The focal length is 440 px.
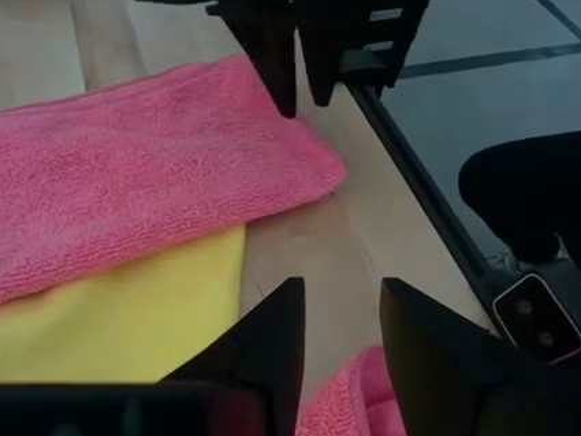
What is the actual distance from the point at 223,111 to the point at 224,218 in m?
0.10

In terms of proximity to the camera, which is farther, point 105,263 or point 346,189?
point 346,189

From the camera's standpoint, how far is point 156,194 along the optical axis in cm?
26.7

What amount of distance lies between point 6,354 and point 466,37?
2160mm

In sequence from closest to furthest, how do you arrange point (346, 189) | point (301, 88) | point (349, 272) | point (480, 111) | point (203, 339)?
point (203, 339)
point (349, 272)
point (346, 189)
point (301, 88)
point (480, 111)

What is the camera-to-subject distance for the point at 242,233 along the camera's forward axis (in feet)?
0.89

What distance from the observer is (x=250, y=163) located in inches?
11.80

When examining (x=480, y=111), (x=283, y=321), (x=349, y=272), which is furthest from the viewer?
(x=480, y=111)

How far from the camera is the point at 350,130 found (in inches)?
13.41

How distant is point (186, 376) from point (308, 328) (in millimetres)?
193

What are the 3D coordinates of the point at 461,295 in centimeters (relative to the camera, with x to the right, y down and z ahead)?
(10.5, 4.8, 26.7)

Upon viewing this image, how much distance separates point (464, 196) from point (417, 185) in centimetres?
3.4

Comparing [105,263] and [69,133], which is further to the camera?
[69,133]

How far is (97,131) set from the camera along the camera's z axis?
29.7cm

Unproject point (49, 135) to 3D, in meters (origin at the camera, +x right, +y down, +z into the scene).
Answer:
(-0.152, -0.052, 0.287)

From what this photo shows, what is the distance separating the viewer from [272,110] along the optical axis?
0.33 meters

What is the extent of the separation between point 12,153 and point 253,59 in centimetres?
15.6

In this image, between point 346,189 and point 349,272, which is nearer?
point 349,272

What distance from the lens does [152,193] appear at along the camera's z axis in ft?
0.88

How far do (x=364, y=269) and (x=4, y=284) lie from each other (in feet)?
0.63

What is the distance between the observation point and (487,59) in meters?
1.88

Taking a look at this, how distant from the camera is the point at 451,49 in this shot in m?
1.88

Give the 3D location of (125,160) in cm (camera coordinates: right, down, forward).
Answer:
(-10.4, -3.6, 28.3)
